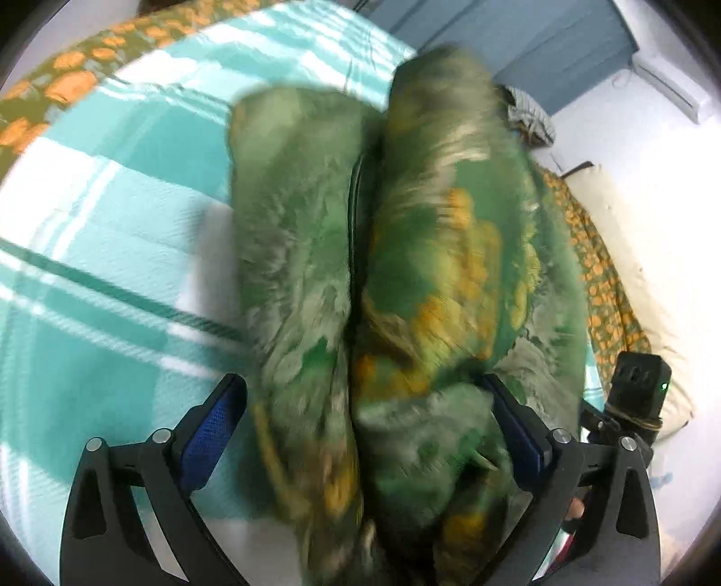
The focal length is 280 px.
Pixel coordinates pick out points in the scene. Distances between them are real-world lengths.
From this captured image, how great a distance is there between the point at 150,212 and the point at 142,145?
71mm

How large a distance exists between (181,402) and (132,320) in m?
0.049

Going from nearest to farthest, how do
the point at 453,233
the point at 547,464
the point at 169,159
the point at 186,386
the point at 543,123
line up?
the point at 547,464 → the point at 453,233 → the point at 186,386 → the point at 169,159 → the point at 543,123

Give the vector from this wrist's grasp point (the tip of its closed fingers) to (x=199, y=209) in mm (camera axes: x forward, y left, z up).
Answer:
(17, 99, 90)

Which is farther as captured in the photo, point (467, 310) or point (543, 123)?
point (543, 123)

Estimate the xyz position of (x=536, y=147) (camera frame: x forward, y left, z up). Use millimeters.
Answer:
(1842, -1607, 1362)

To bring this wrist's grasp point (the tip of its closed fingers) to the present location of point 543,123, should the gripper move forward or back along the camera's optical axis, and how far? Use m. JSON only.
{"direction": "forward", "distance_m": 1.585}

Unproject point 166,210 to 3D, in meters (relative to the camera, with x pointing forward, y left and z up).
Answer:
(0.134, 0.117, 0.054)

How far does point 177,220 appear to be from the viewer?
137mm

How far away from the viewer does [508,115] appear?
1.734 meters

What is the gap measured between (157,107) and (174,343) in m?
0.234

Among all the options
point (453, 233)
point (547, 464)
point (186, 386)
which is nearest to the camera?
point (547, 464)

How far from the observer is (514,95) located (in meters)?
1.619

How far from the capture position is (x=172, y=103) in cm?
17.6

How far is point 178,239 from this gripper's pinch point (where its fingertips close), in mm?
125

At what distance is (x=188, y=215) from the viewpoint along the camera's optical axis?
0.142m

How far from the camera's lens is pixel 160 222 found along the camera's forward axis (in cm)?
13.0

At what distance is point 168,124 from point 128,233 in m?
0.121

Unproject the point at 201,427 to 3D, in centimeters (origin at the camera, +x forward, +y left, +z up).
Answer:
(7.1, 5.0, -4.1)

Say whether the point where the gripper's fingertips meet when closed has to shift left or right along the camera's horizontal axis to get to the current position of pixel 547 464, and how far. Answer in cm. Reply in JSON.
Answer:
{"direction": "right", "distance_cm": 5.4}

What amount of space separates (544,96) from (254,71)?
279.5 centimetres

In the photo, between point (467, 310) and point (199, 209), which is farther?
point (199, 209)

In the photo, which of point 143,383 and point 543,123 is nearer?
point 143,383

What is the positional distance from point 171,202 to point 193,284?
0.193 ft

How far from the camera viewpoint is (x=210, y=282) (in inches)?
5.54

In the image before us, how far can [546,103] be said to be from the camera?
5.571 feet

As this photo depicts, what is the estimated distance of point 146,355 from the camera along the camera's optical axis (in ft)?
0.350
